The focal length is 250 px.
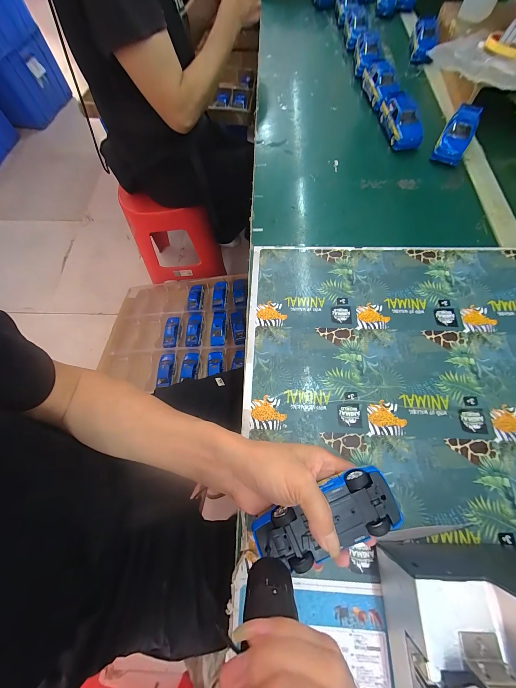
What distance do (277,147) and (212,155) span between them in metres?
0.263

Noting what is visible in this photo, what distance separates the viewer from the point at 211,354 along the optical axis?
82.8cm

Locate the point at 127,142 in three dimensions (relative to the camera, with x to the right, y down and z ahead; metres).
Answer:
(-0.358, -0.551, 0.690)

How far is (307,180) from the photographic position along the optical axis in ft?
1.513

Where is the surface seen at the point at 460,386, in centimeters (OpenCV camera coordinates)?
(25.6, 5.4, 31.8)

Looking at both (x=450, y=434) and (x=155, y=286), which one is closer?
(x=450, y=434)

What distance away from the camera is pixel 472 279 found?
375 millimetres

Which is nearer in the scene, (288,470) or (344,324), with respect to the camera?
(288,470)

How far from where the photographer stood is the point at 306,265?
0.394 metres

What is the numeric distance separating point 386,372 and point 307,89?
0.613 meters

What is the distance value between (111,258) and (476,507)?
1.869 m

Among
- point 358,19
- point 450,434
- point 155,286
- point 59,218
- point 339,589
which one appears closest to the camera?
point 339,589

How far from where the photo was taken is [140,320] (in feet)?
3.079

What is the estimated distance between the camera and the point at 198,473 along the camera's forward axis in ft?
0.828

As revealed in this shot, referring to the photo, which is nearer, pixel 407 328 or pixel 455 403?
pixel 455 403

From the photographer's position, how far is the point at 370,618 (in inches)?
9.48

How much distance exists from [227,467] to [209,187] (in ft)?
2.631

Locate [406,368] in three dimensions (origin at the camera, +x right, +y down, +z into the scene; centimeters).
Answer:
(19.5, 3.2, 33.0)

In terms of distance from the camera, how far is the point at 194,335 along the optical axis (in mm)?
857

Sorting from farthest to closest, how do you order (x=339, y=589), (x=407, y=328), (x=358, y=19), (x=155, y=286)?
(x=155, y=286)
(x=358, y=19)
(x=407, y=328)
(x=339, y=589)

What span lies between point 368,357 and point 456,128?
462mm

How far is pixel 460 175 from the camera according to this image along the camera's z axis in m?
0.447

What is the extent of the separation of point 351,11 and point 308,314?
2.549ft
